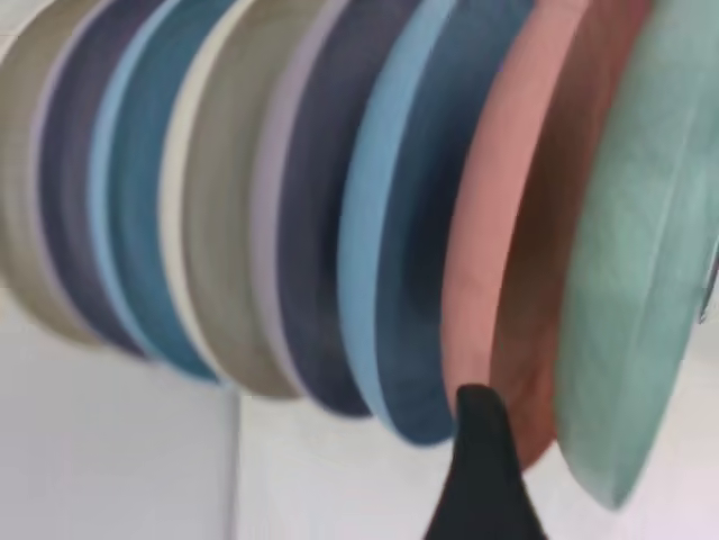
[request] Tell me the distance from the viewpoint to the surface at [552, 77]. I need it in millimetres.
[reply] 173 millimetres
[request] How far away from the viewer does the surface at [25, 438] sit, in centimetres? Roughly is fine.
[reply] 66 centimetres
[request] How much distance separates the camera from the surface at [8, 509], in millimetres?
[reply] 652 millimetres
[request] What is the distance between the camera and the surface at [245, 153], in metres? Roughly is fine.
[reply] 0.24 metres
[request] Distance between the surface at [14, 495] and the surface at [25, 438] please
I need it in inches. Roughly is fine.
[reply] 2 inches
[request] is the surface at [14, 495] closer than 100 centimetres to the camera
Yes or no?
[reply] Yes
